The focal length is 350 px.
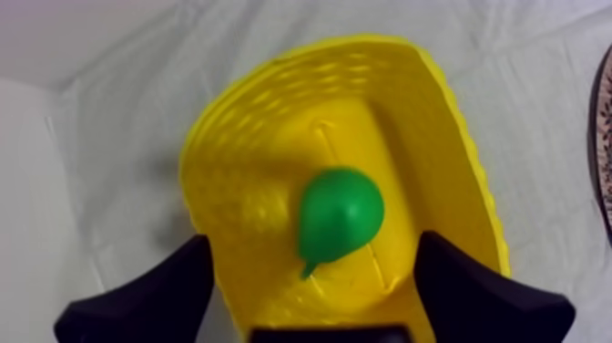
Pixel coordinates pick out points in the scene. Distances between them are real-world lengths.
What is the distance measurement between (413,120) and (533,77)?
152 millimetres

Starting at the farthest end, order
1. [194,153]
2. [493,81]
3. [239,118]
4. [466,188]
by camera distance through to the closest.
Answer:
[493,81], [239,118], [194,153], [466,188]

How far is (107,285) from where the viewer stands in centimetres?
39.8

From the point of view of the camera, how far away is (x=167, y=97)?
1.244 ft

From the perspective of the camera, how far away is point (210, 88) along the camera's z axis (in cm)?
36.6

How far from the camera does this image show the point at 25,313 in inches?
10.82

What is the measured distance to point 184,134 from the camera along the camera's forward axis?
1.223 feet

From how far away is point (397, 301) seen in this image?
0.310 metres

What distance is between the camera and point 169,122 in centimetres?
37.7

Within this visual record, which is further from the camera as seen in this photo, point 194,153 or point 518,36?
point 518,36

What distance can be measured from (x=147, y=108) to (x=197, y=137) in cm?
18.6

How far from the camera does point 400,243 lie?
31.7 cm

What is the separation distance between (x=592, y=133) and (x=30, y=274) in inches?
24.97

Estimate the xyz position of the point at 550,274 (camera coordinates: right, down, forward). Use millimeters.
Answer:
(246, 100, 281)

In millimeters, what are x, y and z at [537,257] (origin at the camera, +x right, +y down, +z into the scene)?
(229, 82, 286)

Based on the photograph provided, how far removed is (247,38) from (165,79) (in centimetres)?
11.0

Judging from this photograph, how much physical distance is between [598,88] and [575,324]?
0.251 meters

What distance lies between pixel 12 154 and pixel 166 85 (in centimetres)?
22.7

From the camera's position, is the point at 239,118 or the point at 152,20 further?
the point at 152,20

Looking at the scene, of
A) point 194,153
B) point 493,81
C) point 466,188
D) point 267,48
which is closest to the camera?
point 466,188

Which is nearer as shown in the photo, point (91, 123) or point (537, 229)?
point (537, 229)

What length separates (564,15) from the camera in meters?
0.277

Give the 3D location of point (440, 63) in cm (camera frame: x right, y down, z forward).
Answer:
(13.0, -10.7, 31.1)
